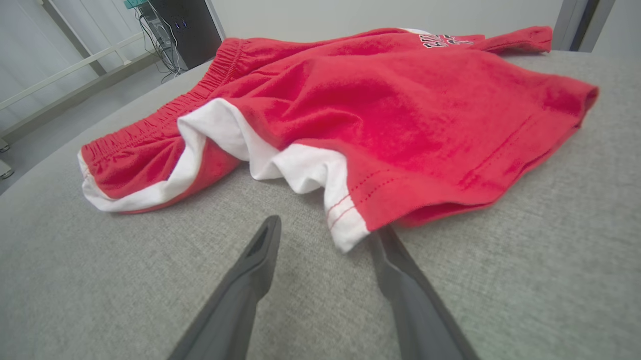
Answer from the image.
Prompt: The elastic waistband at 150,130 is how far from the camera?
A: 165 mm
B: 344 mm
Response: A

Prompt: The point at 441,345 is how far from the camera?
A: 37 mm
B: 57 mm
Response: B

Prompt: The point at 196,250 is how far from the camera?
A: 126 mm
B: 26 mm
C: 277 mm
D: 57 mm
Response: A

Prompt: The point at 270,19 is how far from the camera?
A: 751 mm
B: 365 mm
C: 524 mm
Response: A

Prompt: The point at 411,203 is how far from the camera?
A: 166 mm
B: 82 mm
Response: B

Prompt: The point at 69,281 is how far from the camera?
A: 144 mm
B: 391 mm
C: 237 mm
D: 644 mm
Response: A

